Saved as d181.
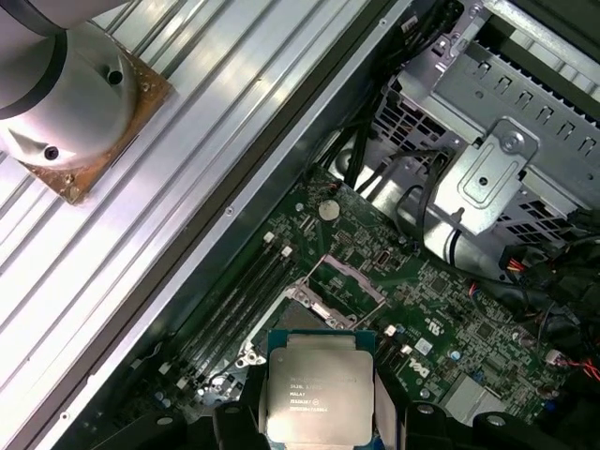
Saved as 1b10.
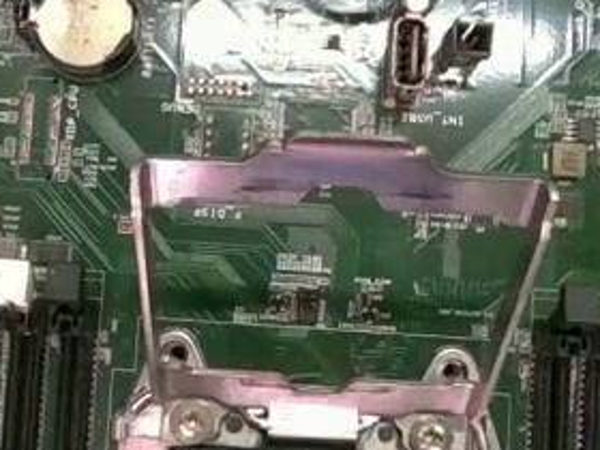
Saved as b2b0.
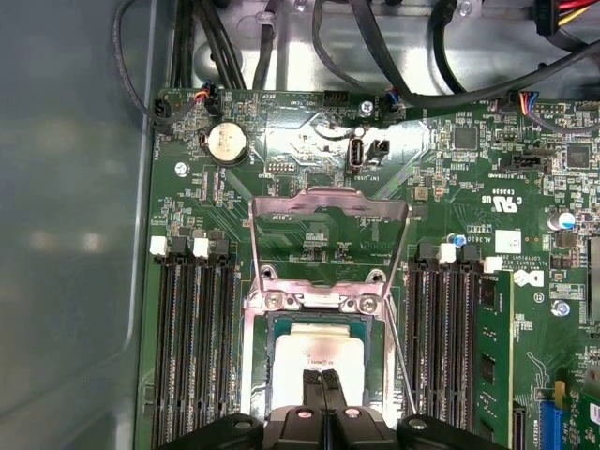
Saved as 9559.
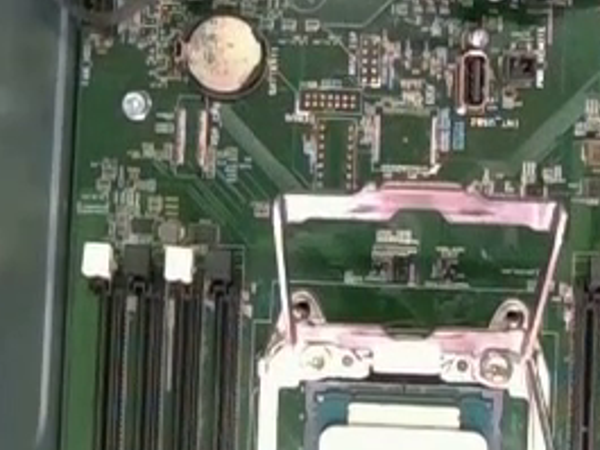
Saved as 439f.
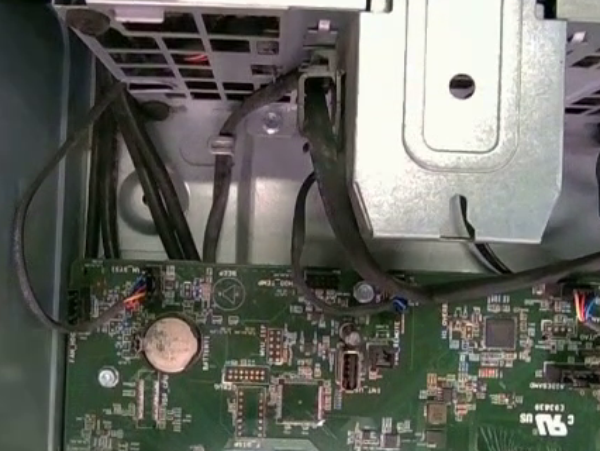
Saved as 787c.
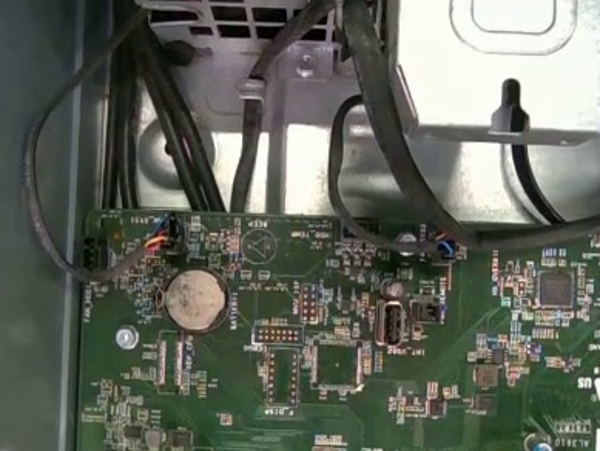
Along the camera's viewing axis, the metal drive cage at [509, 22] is 5.2 inches out.
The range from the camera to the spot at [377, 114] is 5.6 inches.
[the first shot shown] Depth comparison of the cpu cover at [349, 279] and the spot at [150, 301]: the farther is the cpu cover at [349, 279].
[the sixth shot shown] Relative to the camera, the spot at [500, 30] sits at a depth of 5.2 inches.
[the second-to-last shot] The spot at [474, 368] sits 8.3 inches from the camera.
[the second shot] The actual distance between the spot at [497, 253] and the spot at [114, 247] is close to 3.1 inches.
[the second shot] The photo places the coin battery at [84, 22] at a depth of 6.7 inches.
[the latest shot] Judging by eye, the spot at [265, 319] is 8.2 inches from the camera.
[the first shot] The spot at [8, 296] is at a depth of 14.4 inches.
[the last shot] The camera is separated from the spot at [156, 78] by 8.8 inches.
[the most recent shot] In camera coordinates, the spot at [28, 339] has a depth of 6.9 inches.
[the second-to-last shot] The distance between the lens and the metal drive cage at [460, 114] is 5.1 inches.
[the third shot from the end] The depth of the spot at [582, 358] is 9.2 inches.
